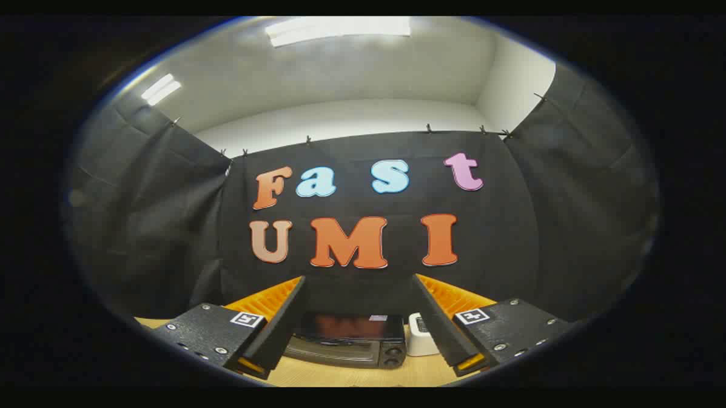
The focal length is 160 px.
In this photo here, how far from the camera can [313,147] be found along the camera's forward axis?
113.0 centimetres

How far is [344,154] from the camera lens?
1.08 meters

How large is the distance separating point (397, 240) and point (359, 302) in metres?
0.45

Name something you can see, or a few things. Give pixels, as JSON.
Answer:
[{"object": "toaster oven", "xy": [348, 341]}]

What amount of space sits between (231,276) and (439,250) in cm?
152.6

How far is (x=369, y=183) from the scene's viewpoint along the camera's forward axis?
1.00 metres

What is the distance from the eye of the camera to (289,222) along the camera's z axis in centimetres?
96.9

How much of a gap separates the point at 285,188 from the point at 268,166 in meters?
0.31

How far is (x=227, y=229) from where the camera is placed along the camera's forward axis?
0.87 metres

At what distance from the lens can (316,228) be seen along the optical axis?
0.95 metres

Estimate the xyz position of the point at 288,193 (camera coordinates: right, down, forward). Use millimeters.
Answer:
(-534, -83, 1029)

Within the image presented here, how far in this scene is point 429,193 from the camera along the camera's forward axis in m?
0.94

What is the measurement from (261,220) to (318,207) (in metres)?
0.47

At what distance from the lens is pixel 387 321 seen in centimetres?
61.6

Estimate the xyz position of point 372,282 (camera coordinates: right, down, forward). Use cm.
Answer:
(7.6, 46.5, 84.1)
